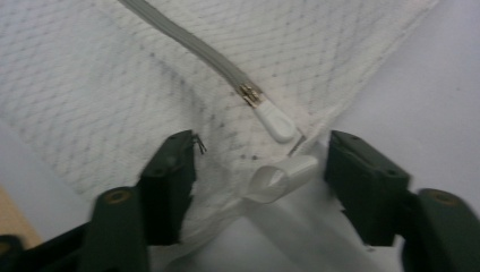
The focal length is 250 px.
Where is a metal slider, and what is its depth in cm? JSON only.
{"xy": [250, 93], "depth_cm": 10.4}
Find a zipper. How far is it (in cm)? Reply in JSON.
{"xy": [279, 125], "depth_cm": 9.9}
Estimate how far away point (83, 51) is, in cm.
12.1
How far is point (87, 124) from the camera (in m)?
0.10
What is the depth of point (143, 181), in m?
0.07
